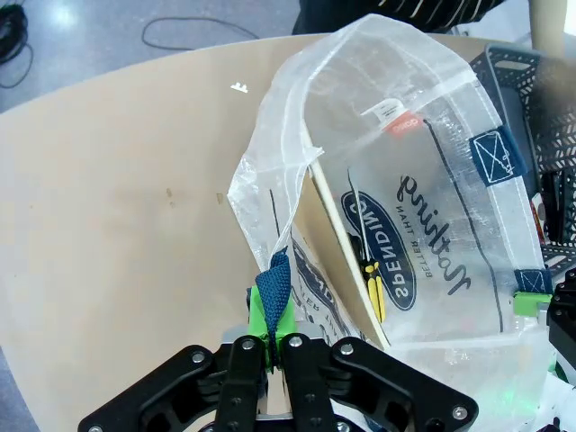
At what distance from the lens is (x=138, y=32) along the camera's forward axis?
1172 millimetres

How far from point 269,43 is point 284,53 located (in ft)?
0.08

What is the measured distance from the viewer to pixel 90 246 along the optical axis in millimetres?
339

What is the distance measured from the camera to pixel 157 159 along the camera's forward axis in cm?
35.5

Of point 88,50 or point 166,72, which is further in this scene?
point 88,50

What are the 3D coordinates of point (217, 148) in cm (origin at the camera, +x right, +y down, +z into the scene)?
(-8.1, -8.3, 36.7)

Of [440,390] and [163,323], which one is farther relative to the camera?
[163,323]

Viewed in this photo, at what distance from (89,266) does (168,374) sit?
0.32 metres

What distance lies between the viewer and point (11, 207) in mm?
318

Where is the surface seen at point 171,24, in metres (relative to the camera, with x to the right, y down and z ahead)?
(-0.511, -0.864, 1.195)

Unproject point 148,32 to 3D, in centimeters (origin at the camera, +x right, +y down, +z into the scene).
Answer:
(-60.9, -82.6, 117.9)

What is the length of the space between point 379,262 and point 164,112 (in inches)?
11.75

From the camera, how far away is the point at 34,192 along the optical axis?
32.6 cm

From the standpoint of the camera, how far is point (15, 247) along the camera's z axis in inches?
12.57

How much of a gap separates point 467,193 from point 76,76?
153.4 centimetres

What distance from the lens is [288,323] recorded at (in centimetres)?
12.0

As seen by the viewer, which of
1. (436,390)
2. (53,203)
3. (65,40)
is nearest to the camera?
(436,390)

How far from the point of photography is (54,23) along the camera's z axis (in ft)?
3.60

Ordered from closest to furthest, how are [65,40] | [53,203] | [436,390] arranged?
[436,390] → [53,203] → [65,40]

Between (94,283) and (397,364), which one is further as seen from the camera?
(94,283)

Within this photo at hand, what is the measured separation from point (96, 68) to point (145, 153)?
46.70 inches

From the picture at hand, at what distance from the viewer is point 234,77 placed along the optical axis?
371 mm

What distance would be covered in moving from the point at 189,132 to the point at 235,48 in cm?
12.6
